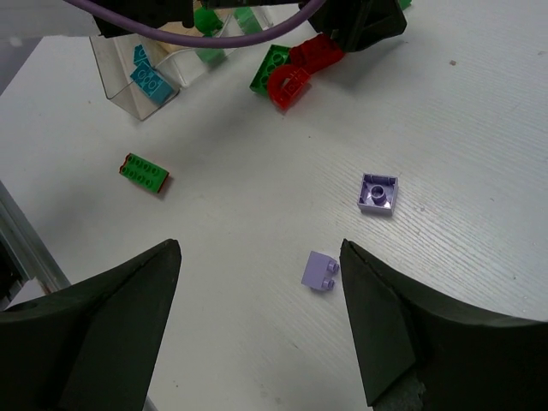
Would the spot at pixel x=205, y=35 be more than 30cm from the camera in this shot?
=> yes
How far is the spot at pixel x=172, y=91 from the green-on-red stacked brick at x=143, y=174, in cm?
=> around 13.4cm
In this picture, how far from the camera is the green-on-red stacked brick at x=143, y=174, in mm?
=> around 420mm
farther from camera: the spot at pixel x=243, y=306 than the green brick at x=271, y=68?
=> no
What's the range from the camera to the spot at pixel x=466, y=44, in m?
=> around 0.340m
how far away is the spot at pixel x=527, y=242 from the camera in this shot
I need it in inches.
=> around 10.9in
